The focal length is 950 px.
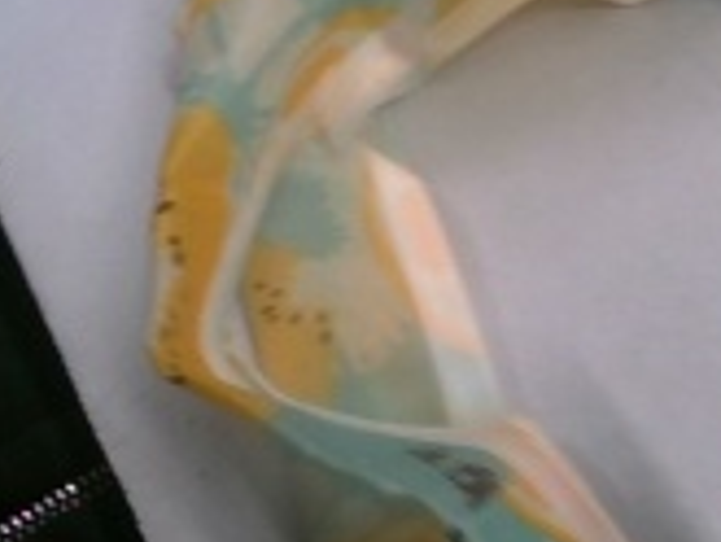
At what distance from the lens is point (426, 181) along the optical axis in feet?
0.481

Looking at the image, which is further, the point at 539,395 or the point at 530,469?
the point at 539,395

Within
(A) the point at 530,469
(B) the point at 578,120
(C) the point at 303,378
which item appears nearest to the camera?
(A) the point at 530,469

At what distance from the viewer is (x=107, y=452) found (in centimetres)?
13.4

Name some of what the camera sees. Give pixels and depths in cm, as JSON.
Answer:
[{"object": "rumpled hem", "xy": [373, 360], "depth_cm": 12.5}]

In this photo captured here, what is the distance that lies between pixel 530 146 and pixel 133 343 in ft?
0.222

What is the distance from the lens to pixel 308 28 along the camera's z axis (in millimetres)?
128

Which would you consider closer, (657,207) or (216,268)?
(216,268)

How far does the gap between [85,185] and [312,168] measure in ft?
0.142

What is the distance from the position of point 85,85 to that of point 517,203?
0.076m

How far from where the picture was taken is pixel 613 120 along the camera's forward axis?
0.150m

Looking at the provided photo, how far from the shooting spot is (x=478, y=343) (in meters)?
0.128

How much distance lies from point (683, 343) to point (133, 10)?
0.356 ft

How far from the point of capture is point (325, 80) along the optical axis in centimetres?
13.1

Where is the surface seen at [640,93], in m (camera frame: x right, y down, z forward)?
(0.043, -0.027, 0.152)

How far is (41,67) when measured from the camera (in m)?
0.165

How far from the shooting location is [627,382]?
0.431 feet

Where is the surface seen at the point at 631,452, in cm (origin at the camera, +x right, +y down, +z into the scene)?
(3.6, 2.4, 12.7)
